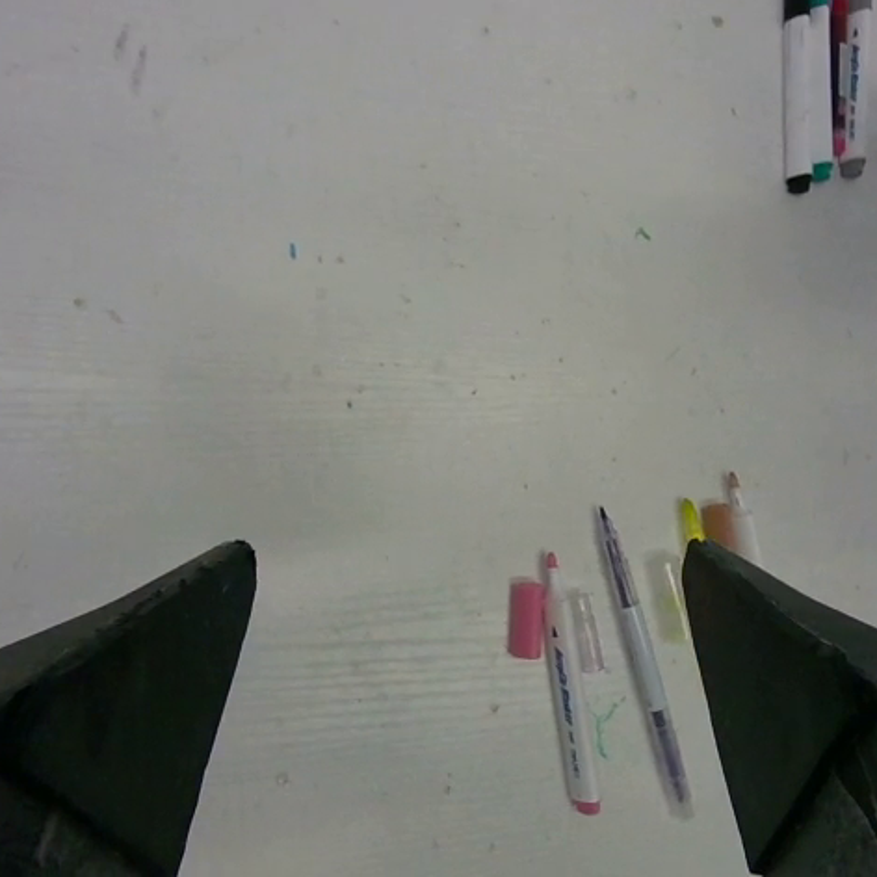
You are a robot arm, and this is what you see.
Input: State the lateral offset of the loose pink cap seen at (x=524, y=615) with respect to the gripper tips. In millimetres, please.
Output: 11 millimetres to the right
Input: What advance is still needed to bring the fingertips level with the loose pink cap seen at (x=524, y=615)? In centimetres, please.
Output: about 6.6 centimetres
